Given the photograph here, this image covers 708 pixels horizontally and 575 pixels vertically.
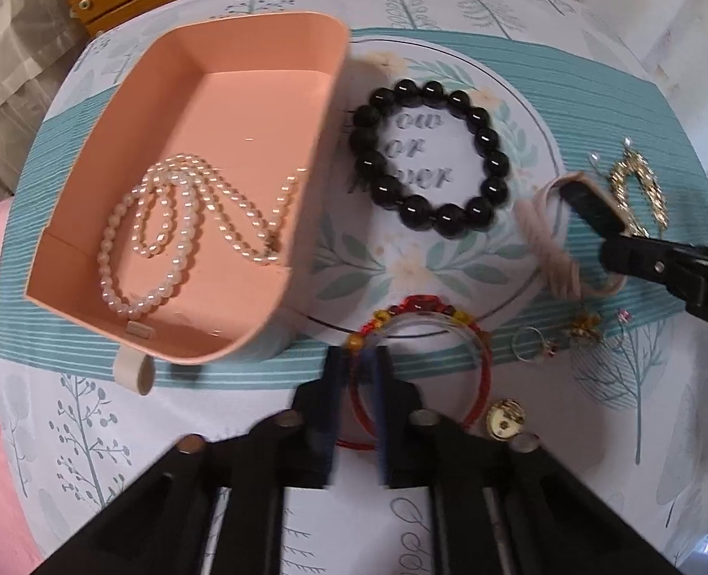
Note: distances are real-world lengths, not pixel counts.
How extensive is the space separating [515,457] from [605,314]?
4.77 inches

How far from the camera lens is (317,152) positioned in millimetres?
103

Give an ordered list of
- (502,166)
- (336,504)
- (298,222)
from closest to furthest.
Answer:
1. (298,222)
2. (336,504)
3. (502,166)

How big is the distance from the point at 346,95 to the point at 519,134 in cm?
10.2

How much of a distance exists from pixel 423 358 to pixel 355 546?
96mm

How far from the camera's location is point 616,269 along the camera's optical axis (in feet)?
0.398

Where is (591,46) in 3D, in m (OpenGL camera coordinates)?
(0.240, 0.237, -0.186)

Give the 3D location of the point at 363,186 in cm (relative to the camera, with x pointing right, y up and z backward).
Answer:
(0.4, 4.8, -14.8)

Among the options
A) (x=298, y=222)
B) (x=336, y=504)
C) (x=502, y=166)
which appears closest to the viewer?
(x=298, y=222)

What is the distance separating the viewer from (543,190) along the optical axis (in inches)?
5.56

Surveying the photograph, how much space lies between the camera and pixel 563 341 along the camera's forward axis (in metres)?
0.131

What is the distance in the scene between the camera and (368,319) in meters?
0.135

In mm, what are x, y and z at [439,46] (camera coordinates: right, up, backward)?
(60, 168, -174)

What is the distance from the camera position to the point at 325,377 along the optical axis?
101 millimetres

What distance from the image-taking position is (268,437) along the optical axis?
0.072 metres

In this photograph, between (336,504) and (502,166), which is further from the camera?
(502,166)

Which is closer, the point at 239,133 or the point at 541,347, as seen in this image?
the point at 541,347

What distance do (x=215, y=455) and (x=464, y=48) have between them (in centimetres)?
26.3

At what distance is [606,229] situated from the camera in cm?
13.4

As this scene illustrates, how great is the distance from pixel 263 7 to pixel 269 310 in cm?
27.2

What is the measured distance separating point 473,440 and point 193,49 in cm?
24.5

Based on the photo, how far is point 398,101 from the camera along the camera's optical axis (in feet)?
0.507
